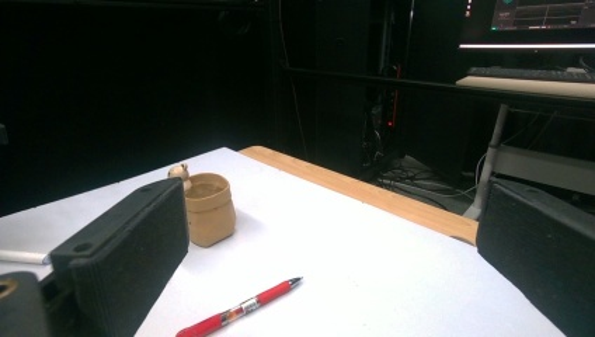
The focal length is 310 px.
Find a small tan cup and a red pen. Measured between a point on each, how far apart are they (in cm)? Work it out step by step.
Small tan cup: pixel (209, 204), depth ≈ 38.9 cm
Red pen: pixel (218, 320), depth ≈ 29.7 cm
Difference in the image plane ≈ 10.9 cm
Depth difference = 38.9 − 29.7 = 9.2 cm
Distance = √(difference in the image plane² + depth difference²) = √(10.9² + 9.2²) = 14.3 cm
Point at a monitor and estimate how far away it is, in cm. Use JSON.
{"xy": [515, 24], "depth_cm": 128.7}
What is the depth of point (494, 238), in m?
0.077
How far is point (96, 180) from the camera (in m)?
1.169
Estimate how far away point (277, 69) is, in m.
1.549
